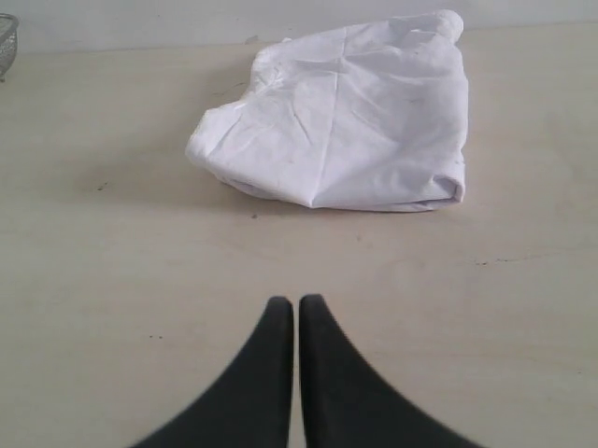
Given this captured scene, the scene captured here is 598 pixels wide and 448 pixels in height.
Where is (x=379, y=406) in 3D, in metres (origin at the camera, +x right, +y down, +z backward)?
(0.012, 0.030, -0.070)

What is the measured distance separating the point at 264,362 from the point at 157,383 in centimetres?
22.6

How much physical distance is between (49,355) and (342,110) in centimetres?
30.0

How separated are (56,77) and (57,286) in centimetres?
43.4

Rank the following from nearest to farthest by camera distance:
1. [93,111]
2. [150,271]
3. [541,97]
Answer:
[150,271] → [541,97] → [93,111]

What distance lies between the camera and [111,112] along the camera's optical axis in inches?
22.11

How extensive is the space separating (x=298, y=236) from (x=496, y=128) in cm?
21.9

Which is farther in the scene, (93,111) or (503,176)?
(93,111)

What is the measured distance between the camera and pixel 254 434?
62mm

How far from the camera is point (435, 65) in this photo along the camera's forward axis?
1.428ft

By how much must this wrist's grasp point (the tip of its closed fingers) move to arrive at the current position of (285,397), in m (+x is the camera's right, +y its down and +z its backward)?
(-0.003, -0.002, 0.045)

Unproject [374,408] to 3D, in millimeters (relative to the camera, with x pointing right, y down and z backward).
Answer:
(11, 30, -69)

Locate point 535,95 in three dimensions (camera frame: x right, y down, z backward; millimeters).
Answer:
(236, -108, -461)

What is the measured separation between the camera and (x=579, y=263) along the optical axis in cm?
30.3

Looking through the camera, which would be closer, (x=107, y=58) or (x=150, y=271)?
(x=150, y=271)

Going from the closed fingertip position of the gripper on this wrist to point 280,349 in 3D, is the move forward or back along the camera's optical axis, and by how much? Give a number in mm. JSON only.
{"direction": "back", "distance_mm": 31}

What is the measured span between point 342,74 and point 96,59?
0.424m

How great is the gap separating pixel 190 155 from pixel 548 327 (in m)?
0.269

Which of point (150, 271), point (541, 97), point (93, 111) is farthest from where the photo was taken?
point (93, 111)

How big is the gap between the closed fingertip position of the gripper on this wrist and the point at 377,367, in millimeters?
165

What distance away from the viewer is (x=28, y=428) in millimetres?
270

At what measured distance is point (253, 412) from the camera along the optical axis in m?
0.069

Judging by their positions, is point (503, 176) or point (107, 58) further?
point (107, 58)

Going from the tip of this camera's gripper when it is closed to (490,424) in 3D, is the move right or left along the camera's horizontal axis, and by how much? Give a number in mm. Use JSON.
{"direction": "right", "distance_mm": 96}

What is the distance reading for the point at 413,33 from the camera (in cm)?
50.6

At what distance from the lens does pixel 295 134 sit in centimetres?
38.8

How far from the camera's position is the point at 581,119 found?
42.1 centimetres
